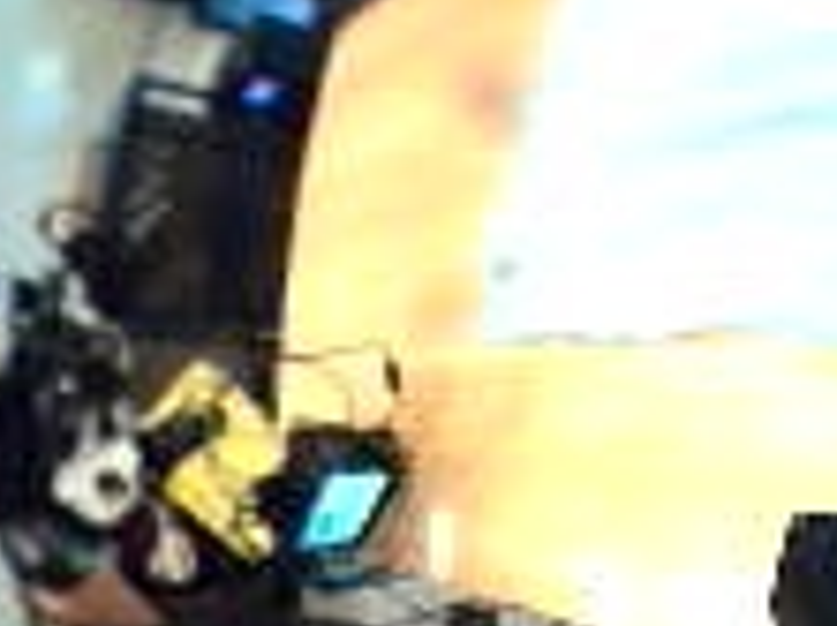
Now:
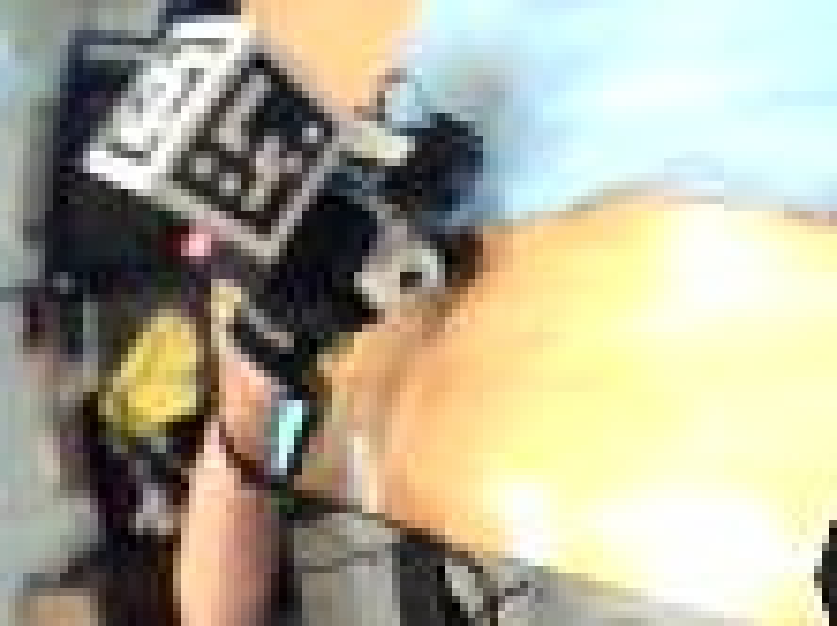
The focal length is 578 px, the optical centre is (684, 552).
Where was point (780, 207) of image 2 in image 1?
out of view
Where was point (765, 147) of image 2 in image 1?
out of view
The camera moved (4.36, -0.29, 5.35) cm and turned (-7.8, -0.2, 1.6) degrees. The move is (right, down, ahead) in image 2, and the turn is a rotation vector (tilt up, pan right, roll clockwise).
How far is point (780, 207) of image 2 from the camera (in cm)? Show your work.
Same point in image 1: out of view, so can't triangulate
Depth by eye ~ 21.5 cm
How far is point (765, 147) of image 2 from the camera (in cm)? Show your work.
Same point in image 1: out of view, so can't triangulate
Depth by eye ~ 20.9 cm
